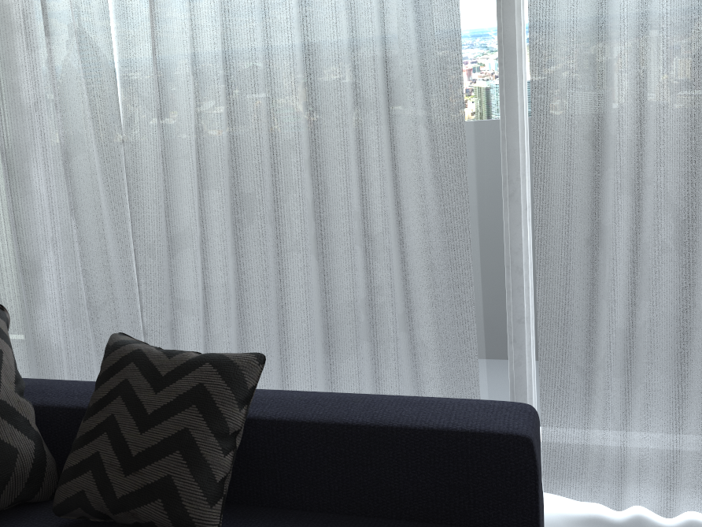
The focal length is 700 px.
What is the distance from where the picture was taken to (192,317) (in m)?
2.33

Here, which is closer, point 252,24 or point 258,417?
point 258,417

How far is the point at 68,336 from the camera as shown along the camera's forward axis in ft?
8.02

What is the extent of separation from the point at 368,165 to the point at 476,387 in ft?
2.40

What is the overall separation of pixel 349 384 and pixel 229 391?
77 cm

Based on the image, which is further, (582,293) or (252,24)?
(252,24)

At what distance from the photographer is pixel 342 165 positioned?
82.5 inches

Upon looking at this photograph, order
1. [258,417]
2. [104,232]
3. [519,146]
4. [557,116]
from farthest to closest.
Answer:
1. [104,232]
2. [519,146]
3. [557,116]
4. [258,417]

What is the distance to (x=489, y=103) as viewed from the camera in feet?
6.61

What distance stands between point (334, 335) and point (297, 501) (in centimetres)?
66

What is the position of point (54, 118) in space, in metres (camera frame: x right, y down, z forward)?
(-1.00, -0.49, 2.33)

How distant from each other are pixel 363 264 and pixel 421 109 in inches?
19.3

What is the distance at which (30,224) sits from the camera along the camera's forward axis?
2.41 metres

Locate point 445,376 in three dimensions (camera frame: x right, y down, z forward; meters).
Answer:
(0.28, 0.34, 2.12)

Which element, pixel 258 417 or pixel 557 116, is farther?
pixel 557 116

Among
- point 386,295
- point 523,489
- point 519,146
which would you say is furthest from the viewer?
point 386,295

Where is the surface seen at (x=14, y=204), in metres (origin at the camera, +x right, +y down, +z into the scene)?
(-1.15, -0.20, 2.37)

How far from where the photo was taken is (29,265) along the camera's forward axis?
2.43 metres

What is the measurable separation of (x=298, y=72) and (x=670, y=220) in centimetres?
113

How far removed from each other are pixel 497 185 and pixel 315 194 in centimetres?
54

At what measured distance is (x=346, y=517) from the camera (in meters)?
1.52

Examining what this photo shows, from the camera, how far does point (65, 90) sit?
2.25m

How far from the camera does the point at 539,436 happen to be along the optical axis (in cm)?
149
